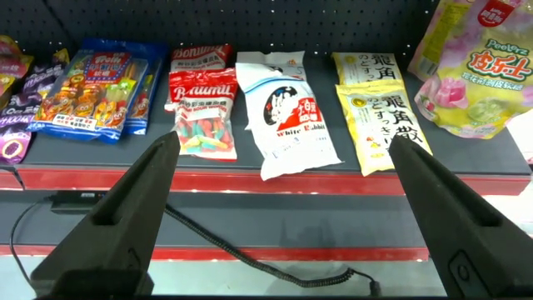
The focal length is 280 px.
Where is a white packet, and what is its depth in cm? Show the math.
Location: (287, 125)
Edge pixels: (249, 122), (316, 105)
Size in the image = sqrt((316 - 249)^2 + (122 - 105)^2) = 69 px
Actual size: about 11.4 cm
Depth = focal length * actual size / size in the image = 280 * 11.4 / 69 = 46.3 cm
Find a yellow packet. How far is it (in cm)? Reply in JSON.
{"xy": [380, 117], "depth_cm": 47.7}
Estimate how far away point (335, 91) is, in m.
0.536
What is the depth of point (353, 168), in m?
0.447
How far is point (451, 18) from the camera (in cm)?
44.8
